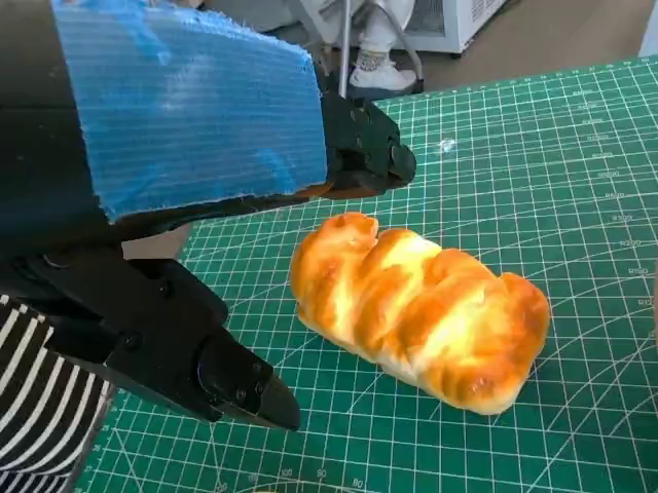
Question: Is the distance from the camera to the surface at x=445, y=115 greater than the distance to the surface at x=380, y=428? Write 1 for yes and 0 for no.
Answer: 1

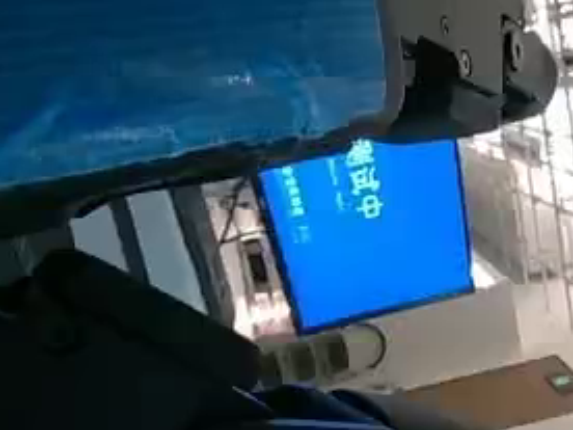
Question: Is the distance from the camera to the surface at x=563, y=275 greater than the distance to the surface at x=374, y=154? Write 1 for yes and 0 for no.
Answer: 1

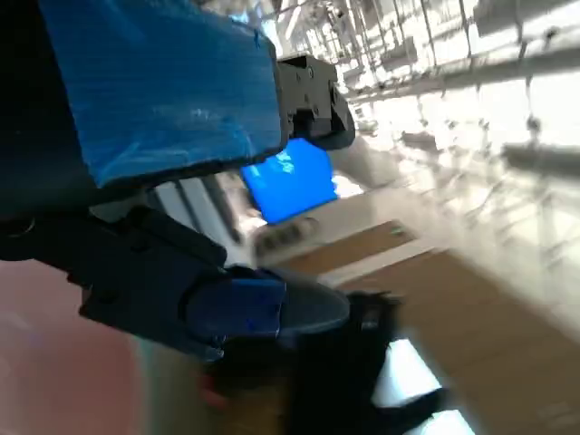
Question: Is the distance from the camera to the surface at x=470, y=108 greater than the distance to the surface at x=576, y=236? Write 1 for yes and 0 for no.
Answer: 1

